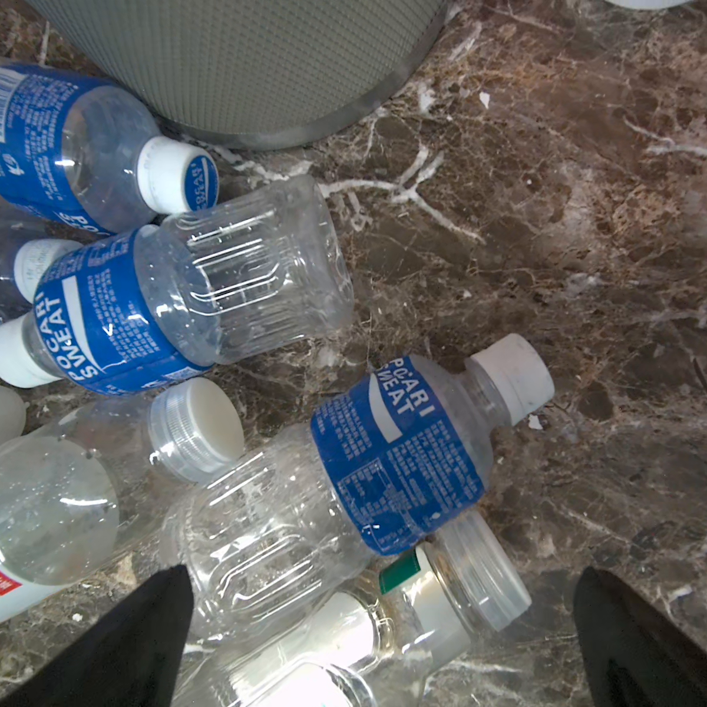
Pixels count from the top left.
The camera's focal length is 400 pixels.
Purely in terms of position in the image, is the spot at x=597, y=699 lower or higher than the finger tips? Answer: lower
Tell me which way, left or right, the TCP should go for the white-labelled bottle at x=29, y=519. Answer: left
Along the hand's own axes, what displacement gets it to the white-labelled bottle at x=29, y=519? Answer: left: 5.3 in, down: 1.2 in, forward: 2.0 in
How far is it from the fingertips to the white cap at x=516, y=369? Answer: 3.6 in
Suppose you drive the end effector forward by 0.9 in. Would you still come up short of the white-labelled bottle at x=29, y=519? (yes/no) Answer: yes
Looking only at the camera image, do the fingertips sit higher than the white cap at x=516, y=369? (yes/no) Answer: no
